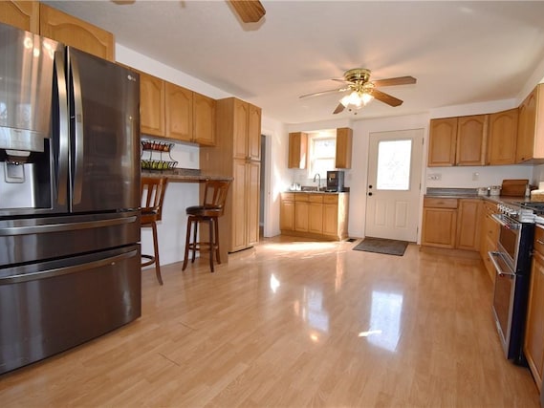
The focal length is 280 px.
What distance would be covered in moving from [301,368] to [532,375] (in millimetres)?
1245

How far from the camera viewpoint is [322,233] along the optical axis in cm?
525

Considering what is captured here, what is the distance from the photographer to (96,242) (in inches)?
67.0

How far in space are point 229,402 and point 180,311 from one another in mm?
1048

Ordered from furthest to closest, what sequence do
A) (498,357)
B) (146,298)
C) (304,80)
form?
(304,80) → (146,298) → (498,357)

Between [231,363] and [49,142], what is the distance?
1.57m

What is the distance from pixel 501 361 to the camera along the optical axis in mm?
1638

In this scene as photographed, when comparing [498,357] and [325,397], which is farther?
[498,357]

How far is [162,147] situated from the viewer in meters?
3.23

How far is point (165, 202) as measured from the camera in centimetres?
338

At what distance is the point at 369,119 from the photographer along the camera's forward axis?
529cm

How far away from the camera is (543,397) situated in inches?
47.1

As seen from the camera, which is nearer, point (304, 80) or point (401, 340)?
point (401, 340)

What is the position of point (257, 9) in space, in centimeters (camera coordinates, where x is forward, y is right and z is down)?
(156, -8, -109)

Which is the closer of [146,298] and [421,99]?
[146,298]

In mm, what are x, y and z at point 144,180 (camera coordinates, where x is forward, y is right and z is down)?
(2562, -1162, -218)

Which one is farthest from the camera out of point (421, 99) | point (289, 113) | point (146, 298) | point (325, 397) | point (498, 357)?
point (289, 113)

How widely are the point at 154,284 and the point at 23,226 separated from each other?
153cm

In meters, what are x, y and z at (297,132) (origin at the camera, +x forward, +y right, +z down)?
(5.81, 0.54, -1.49)

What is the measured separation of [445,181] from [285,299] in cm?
369

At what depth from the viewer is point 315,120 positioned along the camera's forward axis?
5.61 m

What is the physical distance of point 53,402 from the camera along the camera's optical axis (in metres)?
1.29

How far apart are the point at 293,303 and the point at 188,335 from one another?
91 cm
